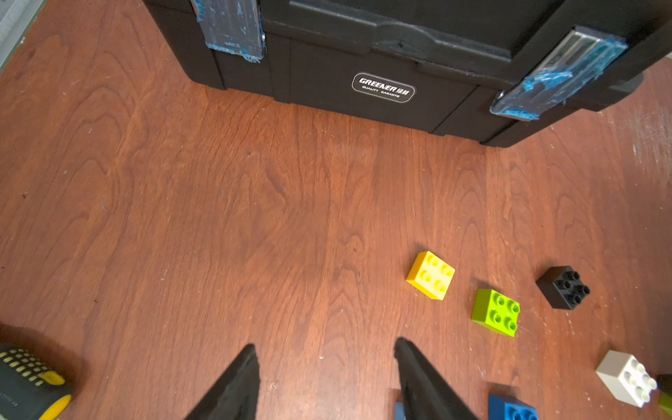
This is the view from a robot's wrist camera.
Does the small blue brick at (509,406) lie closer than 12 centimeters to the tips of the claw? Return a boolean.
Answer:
false
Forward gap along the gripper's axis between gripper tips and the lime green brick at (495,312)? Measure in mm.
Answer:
About 97 millimeters along the axis.
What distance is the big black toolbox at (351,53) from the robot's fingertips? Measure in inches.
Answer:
Close to 8 inches.
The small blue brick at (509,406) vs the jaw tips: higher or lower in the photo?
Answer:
The small blue brick at (509,406) is lower in the photo.
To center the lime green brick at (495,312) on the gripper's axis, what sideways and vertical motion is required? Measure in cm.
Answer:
Go 16 centimeters right and 9 centimeters down.
